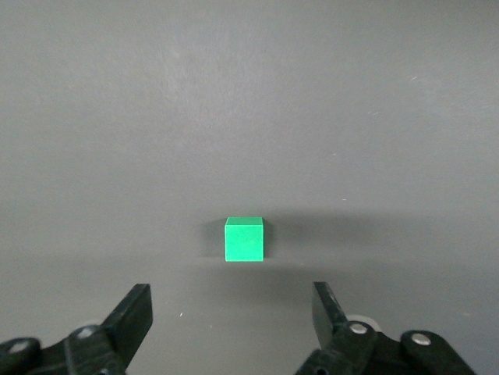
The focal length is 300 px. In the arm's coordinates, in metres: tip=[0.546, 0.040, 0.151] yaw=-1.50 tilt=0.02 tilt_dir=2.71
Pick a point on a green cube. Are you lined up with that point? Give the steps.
Green cube: pixel (243, 230)
Going straight down, the gripper lands at: (241, 247)
Offset right in the image ~ 0.002 m
Offset up in the image ~ 0.015 m
Image right, in the arm's axes = (cos(yaw), sin(yaw)) = (cos(-1.50), sin(-1.50)) = (0.071, -0.997)
Image up, in the arm's axes = (-sin(yaw), cos(yaw)) = (0.997, 0.071)
Move = offset right * image right + offset up * image up = 0.002 * (0.071, -0.997) + 0.015 * (0.997, 0.071) = (0.015, -0.001) m
Goal = tip + move = (0.546, 0.040) + (0.015, -0.001) = (0.561, 0.039) m
Length of the move = sqrt(0.015**2 + (-0.001)**2) = 0.015 m
Lined up (within 0.02 m)? 0.015 < 0.02, so yes
